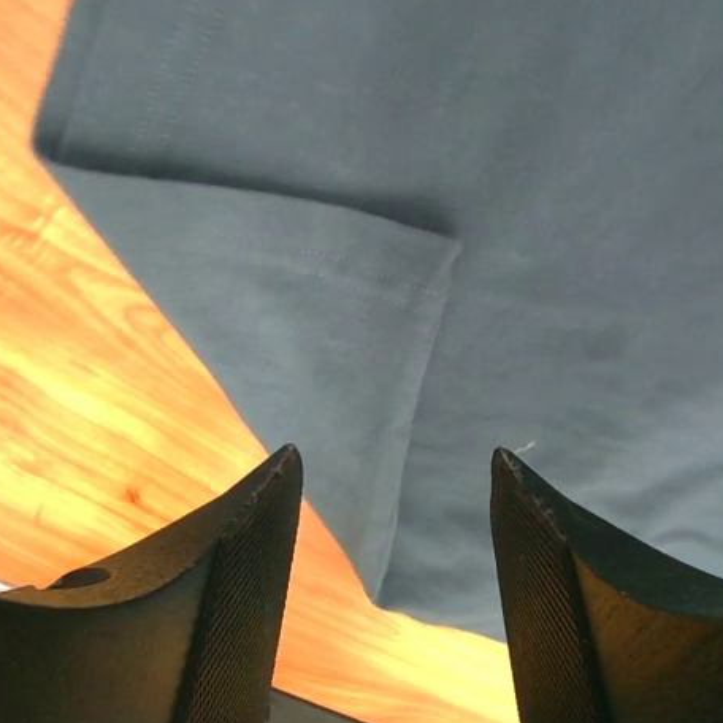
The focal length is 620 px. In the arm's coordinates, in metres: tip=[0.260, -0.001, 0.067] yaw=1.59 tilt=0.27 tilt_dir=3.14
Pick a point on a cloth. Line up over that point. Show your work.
Cloth: pixel (658, 176)
Going straight down, the gripper lands at: (395, 339)
Offset right in the picture ≈ 0.072 m
Offset up in the picture ≈ 0.054 m
Picture right, in the arm's axes = (cos(yaw), sin(yaw)) = (cos(1.59), sin(1.59)) = (-0.019, 1.000)
Picture up, in the arm's axes = (-sin(yaw), cos(yaw)) = (-1.000, -0.019)
Move = offset right × picture right + offset up × picture up = 0.072 × (-0.019, 1.000) + 0.054 × (-1.000, -0.019) = (-0.055, 0.071) m
Target = tip + move = (0.260, -0.001) + (-0.055, 0.071) = (0.205, 0.070) m
Length of the move = √((-0.055)² + 0.071²) = 0.090 m
Lined up before moving (within 0.02 m)? 0.090 ≥ 0.02, so no
